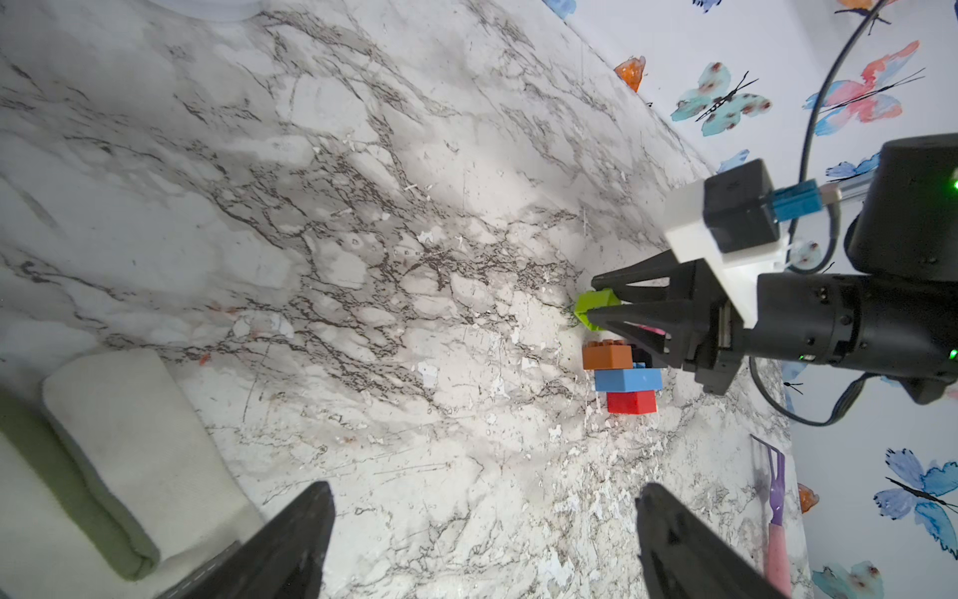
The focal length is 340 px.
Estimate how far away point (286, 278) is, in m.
0.187
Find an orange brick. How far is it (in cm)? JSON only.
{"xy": [610, 354], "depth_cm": 29.5}
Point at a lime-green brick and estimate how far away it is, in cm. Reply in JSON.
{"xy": [603, 298], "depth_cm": 25.9}
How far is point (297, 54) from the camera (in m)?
0.210
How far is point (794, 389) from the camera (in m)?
0.694
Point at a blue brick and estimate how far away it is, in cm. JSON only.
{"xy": [636, 379], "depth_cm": 30.5}
